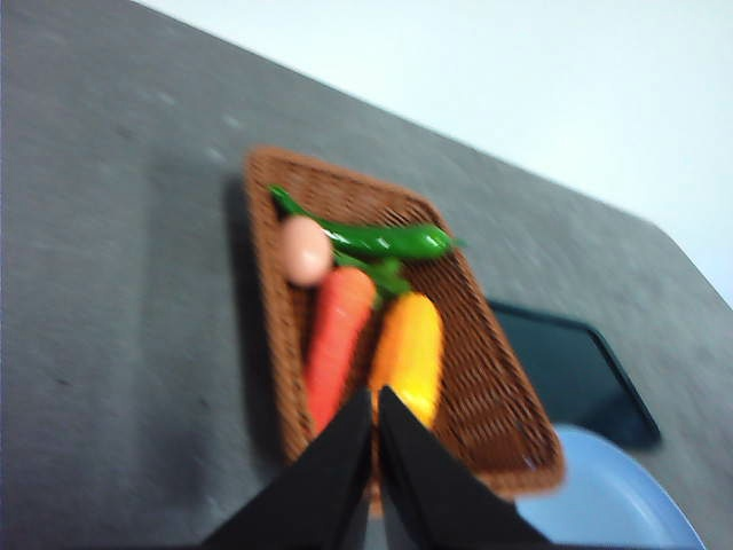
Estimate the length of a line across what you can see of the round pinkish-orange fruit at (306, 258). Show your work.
Physical span ≈ 5.3 cm
Endpoints: (306, 218), (306, 287)
Span in pixels = 287 - 218 = 69 px
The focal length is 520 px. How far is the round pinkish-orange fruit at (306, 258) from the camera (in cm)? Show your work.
Distance from the camera = focal length × physical span / span in pixels = 520 × 5.3 / 69 = 39.9 cm
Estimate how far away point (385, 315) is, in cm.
44.1
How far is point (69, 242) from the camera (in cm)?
34.6
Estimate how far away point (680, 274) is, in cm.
99.1
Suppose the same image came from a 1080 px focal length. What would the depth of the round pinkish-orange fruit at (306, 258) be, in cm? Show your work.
Distance from the camera = focal length × physical span / span in pixels = 1080 × 5.3 / 69 = 83.0 cm
